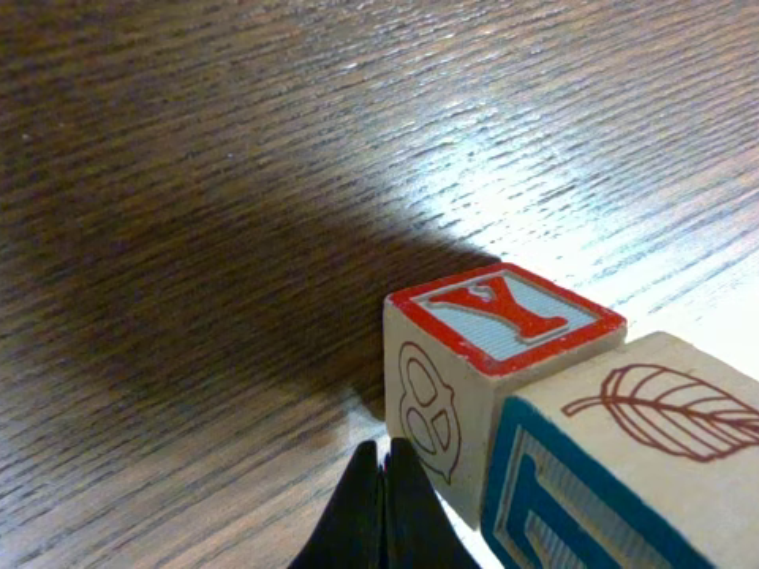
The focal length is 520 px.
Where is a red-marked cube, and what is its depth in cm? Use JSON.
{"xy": [487, 329], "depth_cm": 8.0}
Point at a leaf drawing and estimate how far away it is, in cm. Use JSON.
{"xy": [674, 411], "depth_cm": 6.5}
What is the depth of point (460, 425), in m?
0.077
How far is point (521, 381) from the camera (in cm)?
7.1
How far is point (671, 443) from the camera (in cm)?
6.0
